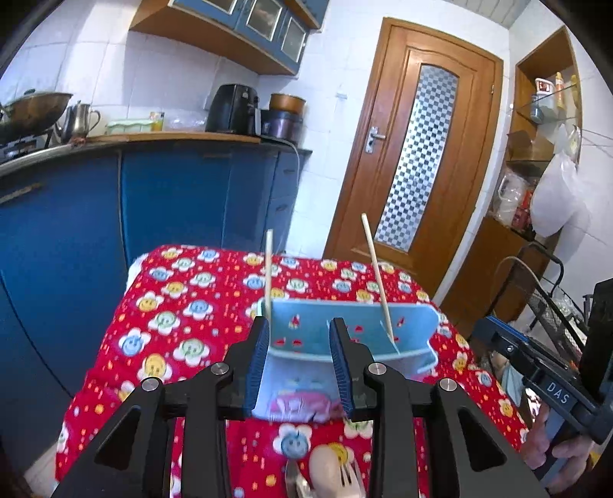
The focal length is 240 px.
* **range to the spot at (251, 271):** 41.6 cm
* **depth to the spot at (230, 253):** 45.4 cm
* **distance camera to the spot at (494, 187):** 101.6 cm
